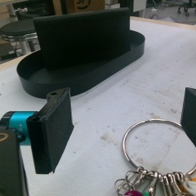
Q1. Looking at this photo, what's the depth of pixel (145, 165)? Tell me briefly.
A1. I'd estimate 18.4 centimeters.

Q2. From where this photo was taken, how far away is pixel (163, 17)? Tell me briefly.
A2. Close to 293.6 centimeters.

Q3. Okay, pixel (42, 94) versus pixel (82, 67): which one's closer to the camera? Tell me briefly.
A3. Pixel (42, 94) is closer.

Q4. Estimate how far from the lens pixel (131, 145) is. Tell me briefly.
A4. Looks like 20.6 centimeters.

